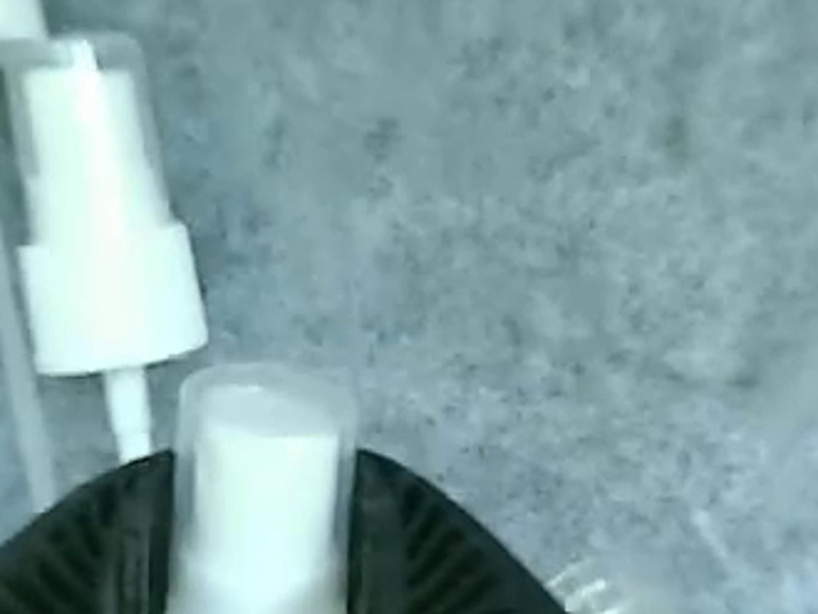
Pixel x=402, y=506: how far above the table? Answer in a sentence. Relative to the table, the height of pixel x=402, y=506 is 4.1cm.
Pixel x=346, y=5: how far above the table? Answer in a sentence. Measured up from the table, pixel x=346, y=5 is at 0.0cm.
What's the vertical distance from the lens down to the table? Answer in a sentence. The camera is 15.5cm above the table.
